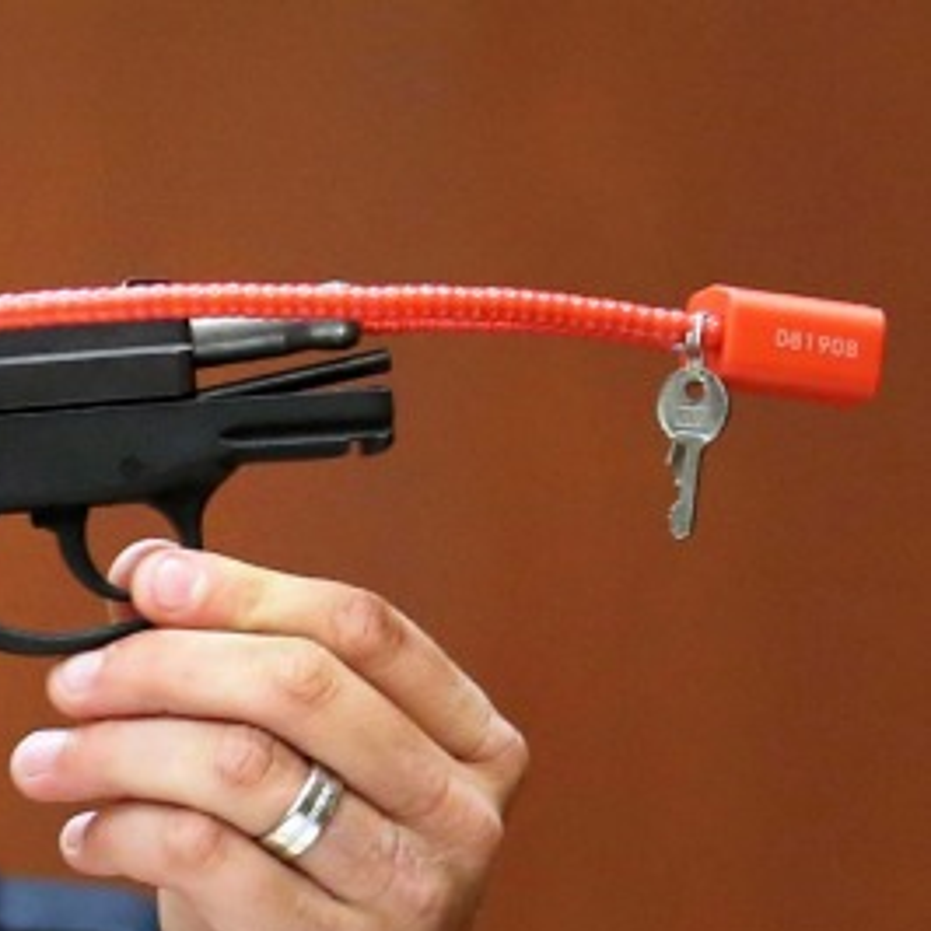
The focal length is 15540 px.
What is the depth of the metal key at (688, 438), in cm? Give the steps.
Endpoints: (717, 375), (669, 532)
Real size: about 3.3 cm
Size in the image = sqrt((717 - 669)^2 + (532 - 375)^2) = 164 px
Depth = focal length * real size / size in the image = 15540 * 3.3 / 164 = 312.7 cm
